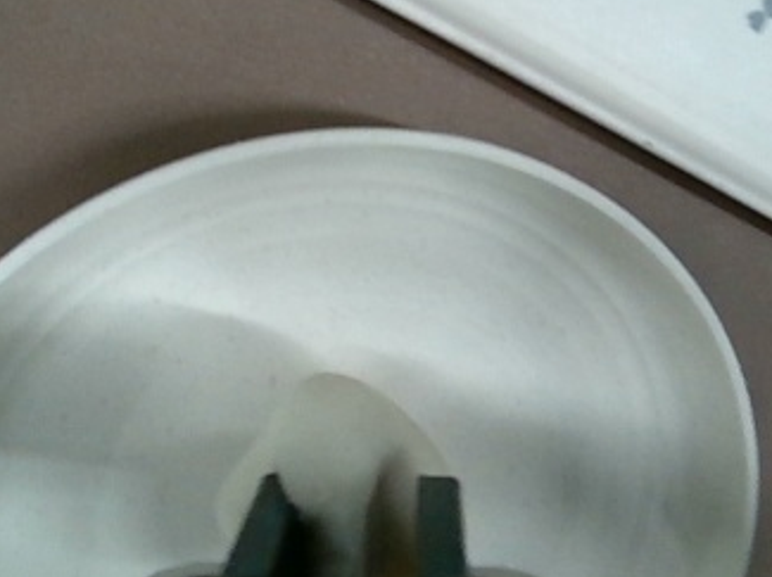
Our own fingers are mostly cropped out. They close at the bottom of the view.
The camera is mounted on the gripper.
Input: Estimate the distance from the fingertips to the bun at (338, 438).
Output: The bun at (338, 438) lies roughly 2.4 centimeters from the fingertips.
